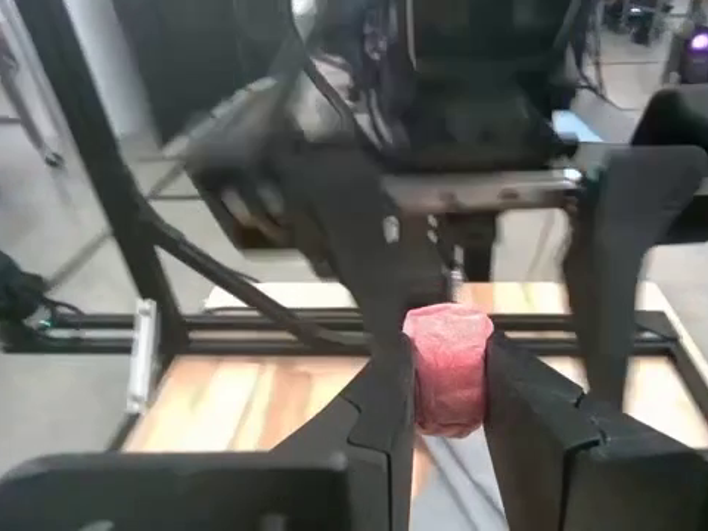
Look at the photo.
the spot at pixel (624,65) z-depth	15.3 feet
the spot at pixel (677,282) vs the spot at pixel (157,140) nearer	The spot at pixel (677,282)
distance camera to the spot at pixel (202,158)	0.5 feet
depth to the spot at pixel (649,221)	0.4 feet
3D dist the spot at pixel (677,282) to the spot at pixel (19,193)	13.6 feet
